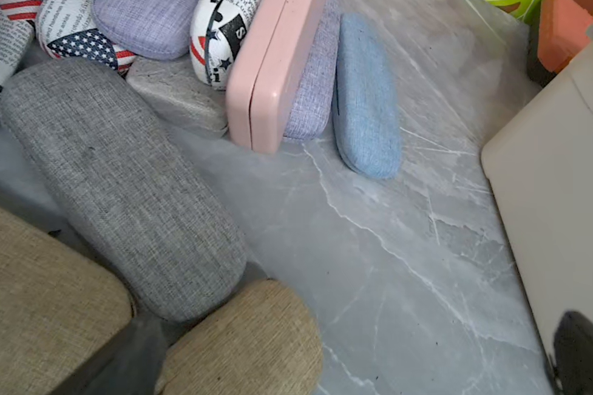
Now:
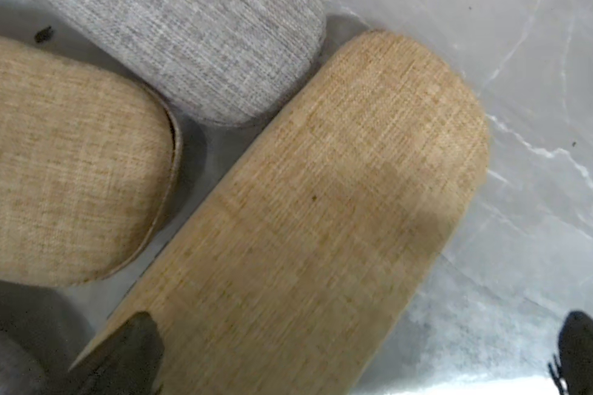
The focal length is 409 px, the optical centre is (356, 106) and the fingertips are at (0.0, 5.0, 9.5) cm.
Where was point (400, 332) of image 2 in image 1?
out of view
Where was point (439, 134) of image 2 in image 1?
[296, 351]
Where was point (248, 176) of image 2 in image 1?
[183, 357]
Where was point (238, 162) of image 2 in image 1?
[177, 347]
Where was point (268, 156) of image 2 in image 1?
[198, 346]
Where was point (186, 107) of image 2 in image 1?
[149, 305]
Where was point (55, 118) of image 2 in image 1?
[75, 297]
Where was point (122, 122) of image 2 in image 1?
[112, 307]
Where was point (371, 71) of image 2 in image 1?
[266, 304]
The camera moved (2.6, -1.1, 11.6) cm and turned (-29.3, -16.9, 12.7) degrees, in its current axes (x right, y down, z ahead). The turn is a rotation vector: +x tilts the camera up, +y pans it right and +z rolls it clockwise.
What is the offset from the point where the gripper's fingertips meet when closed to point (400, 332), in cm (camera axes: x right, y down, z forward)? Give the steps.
Match in image 1: out of view, so can't triangulate
Depth ≈ 14.2 cm
Right of the camera ≈ 1.5 cm
Down from the camera ≈ 7.4 cm
From the fingertips = (right, down, depth) - fingertips = (1.5, 7.4, 14.2) - (0.0, 5.0, 9.5) = (1.5, 2.4, 4.7) cm
Between the fingers? no
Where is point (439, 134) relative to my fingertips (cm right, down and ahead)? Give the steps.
Match in image 1: (296, 351)
Lens distortion: small, but non-square pixels can throw off triangulation
Depth ≈ 12.3 cm
Right of the camera = (x - centre x) × depth / focal length = (439 - 356) × 12.3 / 409 = 2.5 cm
Down from the camera = (y - centre y) × depth / focal length = (134 - 106) × 12.3 / 409 = 0.8 cm
From the fingertips = (right, down, depth) - fingertips = (2.5, 0.8, 12.3) - (0.0, 5.0, 9.5) = (2.5, -4.2, 2.8) cm
Between the fingers? no
